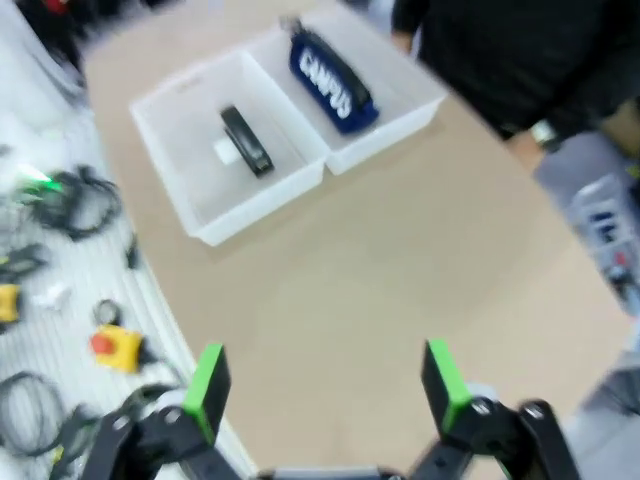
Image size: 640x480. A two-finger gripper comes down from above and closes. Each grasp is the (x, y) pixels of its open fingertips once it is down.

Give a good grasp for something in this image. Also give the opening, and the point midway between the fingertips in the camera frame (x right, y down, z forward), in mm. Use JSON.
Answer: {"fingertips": [[232, 153], [260, 136]], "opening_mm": 53, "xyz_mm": [-116, -159, 545]}

